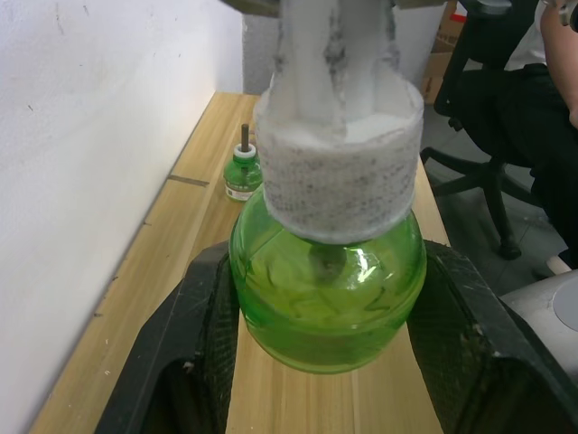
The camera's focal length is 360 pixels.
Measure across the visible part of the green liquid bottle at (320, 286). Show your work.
Physical span ~ 3.8 cm
Opposite edges: (232, 271), (414, 302)
Span in the image = sqrt((414 - 232)**2 + (302 - 271)**2) = 185 px
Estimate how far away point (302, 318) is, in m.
0.07
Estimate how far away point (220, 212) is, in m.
0.35
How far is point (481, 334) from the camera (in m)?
0.06
